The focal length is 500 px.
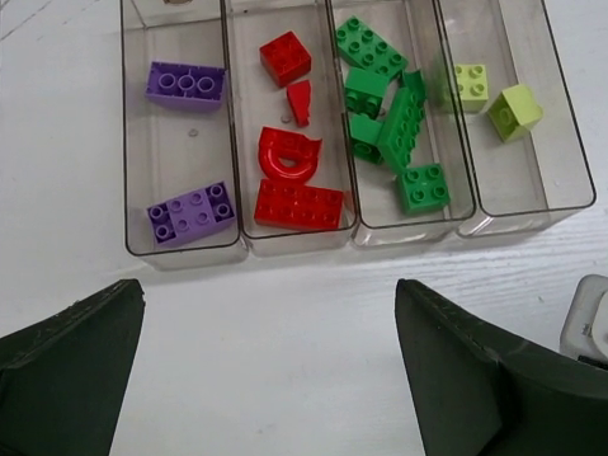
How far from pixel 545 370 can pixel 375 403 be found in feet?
0.968

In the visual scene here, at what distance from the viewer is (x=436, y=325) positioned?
0.110 meters

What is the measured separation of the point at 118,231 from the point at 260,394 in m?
0.169

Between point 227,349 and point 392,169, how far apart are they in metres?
0.182

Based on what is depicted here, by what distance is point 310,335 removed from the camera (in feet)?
1.209

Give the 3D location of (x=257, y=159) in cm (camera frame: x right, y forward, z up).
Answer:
(-3.8, 40.3, 5.5)

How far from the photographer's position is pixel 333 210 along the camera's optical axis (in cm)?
37.3

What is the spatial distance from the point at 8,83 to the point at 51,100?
1.81 inches

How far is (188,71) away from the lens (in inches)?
15.83

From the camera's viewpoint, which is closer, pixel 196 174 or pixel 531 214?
pixel 531 214

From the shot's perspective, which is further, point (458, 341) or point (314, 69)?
point (314, 69)

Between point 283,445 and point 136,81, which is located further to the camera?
point 136,81

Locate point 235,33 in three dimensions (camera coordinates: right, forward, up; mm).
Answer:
(-60, 434, 170)

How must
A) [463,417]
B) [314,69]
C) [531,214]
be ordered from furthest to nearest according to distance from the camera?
[314,69], [531,214], [463,417]

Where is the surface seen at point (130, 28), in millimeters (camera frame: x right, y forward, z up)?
(-144, 405, 165)

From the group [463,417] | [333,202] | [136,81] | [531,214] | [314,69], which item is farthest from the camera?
[314,69]

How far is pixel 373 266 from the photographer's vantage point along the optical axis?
38.2 cm

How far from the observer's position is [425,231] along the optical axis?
358 mm

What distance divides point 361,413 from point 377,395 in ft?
0.057

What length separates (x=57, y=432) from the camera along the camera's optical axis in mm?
94

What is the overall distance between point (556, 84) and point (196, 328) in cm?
31.9

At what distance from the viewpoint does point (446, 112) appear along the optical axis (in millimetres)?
371

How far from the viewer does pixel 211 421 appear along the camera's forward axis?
0.353m
